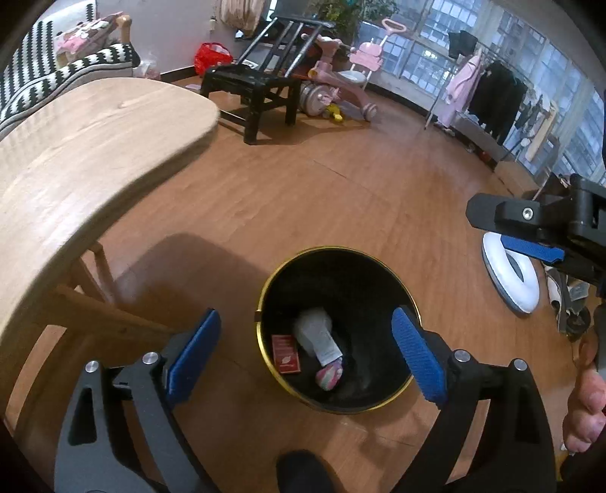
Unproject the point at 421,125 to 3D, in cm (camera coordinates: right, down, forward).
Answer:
(124.8, -127.7, 199.9)

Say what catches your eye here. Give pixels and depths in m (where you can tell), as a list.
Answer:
- pink striped toy [330, 377]: 0.406 m
- curved wooden table [76, 152]
- small red packet [286, 355]: 0.454 m
- white ring [511, 277]
- pink tricycle [341, 87]: 1.230 m
- black chair [261, 87]: 0.766 m

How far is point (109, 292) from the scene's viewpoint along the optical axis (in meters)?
0.434

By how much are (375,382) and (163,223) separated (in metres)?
0.670

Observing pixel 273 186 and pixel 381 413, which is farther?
pixel 273 186

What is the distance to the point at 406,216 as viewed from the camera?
886 mm

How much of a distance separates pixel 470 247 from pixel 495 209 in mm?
1080

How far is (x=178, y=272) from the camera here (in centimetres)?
52.9

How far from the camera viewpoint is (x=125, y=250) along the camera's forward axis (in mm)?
513

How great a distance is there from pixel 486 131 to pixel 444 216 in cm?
151.8

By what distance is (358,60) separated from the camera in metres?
1.205

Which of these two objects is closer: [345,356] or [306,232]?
[345,356]

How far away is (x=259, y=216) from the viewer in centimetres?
69.8

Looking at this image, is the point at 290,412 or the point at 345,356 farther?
the point at 345,356

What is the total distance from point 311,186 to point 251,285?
45.3cm

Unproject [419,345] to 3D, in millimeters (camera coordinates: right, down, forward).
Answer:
(46, 40, 79)

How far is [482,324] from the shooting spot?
656mm

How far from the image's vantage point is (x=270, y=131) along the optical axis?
1.035m
